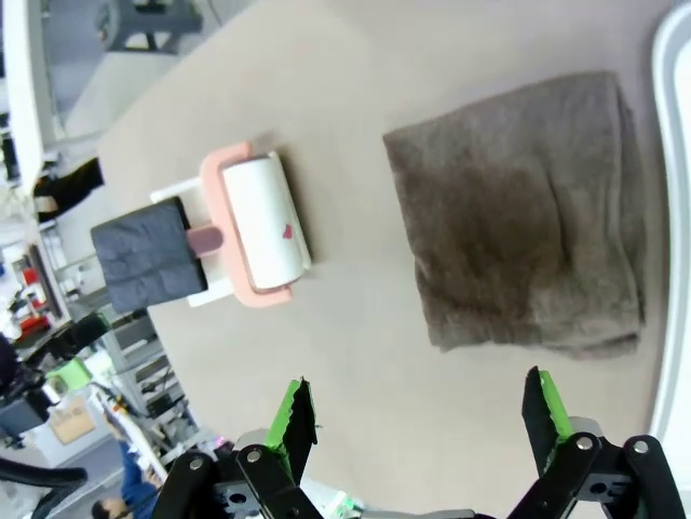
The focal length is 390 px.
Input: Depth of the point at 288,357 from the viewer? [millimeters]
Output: Approx. 439 millimeters
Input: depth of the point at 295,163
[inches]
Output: Approx. 12.9 inches
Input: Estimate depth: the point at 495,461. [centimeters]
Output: Approx. 31.1 centimeters
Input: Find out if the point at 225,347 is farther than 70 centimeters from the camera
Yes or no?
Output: No
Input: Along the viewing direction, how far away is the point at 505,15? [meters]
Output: Approx. 0.183 meters
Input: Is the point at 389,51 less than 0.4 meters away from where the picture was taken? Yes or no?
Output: Yes
